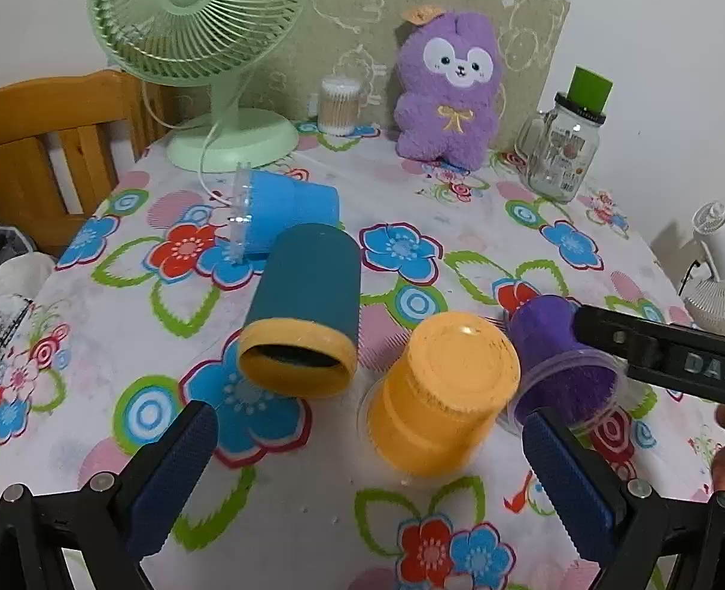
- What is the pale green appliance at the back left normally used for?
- It's used to blow air around and keep people cool.
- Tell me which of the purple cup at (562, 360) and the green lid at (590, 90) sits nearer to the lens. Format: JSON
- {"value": "purple cup"}
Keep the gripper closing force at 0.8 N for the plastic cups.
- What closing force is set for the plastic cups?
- 0.8 N
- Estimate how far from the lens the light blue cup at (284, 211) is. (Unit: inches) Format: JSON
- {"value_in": 10.0}
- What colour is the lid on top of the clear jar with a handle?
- Green
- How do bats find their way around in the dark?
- Most bats use echolocation, making calls and listening for the echoes.
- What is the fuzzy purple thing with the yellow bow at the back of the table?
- It's a plush toy animal.
